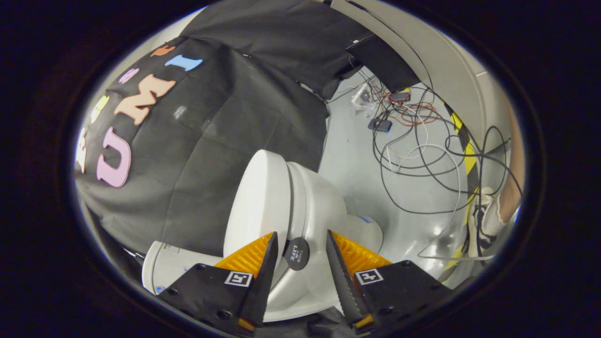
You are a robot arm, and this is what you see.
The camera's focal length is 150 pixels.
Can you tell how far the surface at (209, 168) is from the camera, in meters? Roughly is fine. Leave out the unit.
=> 0.61
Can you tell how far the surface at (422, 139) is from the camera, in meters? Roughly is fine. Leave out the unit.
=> 0.40
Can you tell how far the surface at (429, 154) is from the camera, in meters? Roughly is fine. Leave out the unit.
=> 0.36
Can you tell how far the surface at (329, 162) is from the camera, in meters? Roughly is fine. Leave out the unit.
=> 0.83
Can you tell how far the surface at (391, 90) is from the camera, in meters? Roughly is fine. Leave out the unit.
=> 0.53
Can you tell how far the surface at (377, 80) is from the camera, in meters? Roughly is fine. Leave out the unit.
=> 0.67
